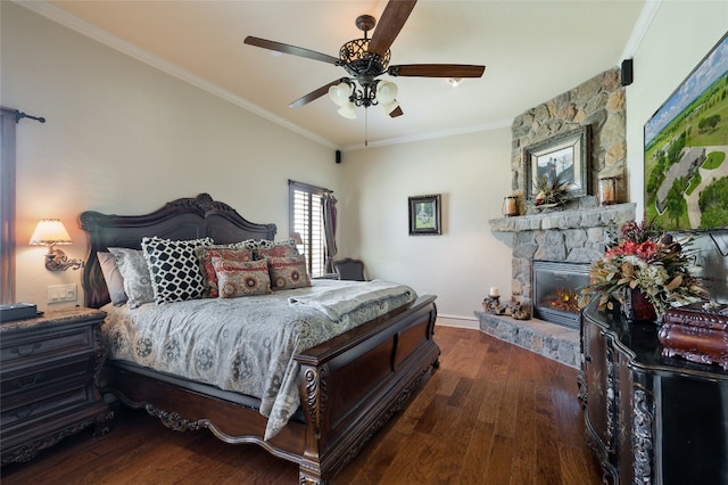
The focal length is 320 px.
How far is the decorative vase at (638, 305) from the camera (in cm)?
160.8
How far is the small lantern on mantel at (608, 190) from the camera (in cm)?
309.4
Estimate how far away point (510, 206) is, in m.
4.230
